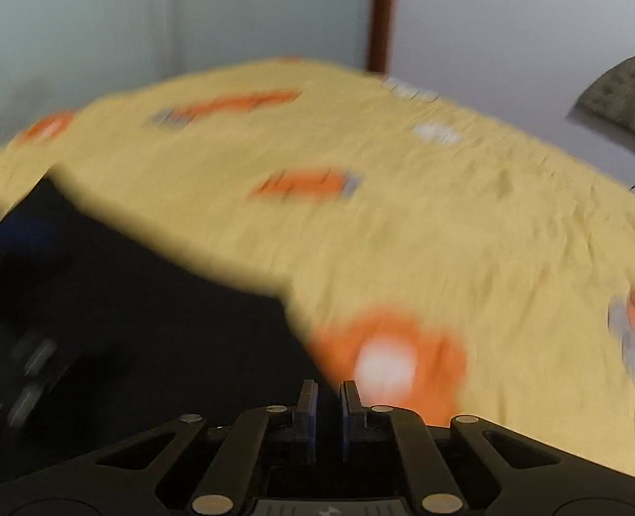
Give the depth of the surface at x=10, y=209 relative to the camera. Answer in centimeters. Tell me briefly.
28 centimetres, roughly.
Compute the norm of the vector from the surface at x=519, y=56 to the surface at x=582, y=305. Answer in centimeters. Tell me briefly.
Around 105 centimetres.
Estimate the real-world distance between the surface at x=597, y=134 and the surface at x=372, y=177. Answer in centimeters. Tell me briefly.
Roughly 99 centimetres.
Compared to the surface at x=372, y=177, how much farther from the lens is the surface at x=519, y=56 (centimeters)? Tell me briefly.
Roughly 63 centimetres.
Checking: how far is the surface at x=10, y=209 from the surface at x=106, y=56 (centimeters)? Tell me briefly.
Approximately 69 centimetres.
